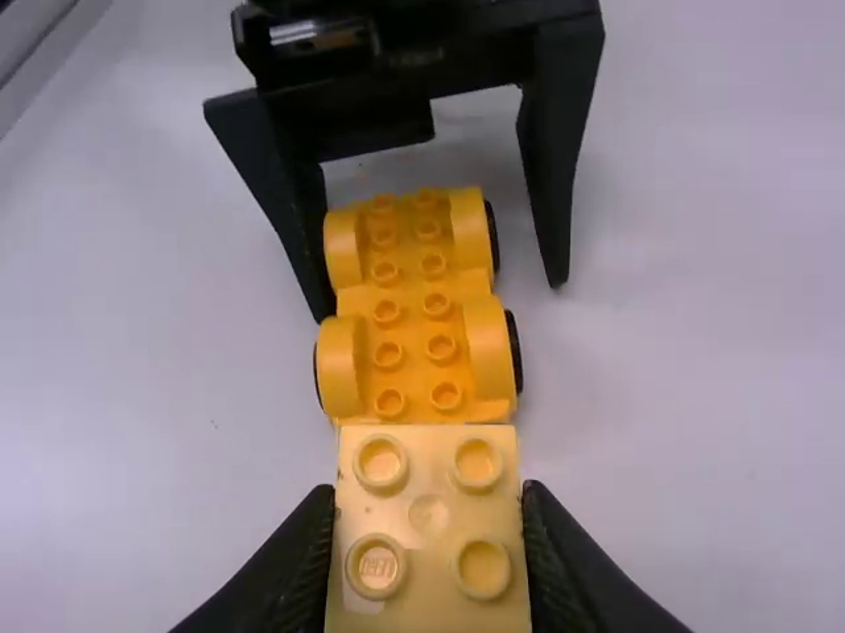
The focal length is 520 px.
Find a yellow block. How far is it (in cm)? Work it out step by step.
Location: (429, 553)
Edges: (334, 528), (520, 528)
Apparent size = 520 - 334 = 186 px
True size ~ 3.1 cm
Distance = focal length * true size / apparent size = 520 * 3.1 / 186 = 8.7 cm
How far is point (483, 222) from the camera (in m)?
0.17
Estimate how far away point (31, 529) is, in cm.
16.7
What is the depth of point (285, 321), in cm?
19.8
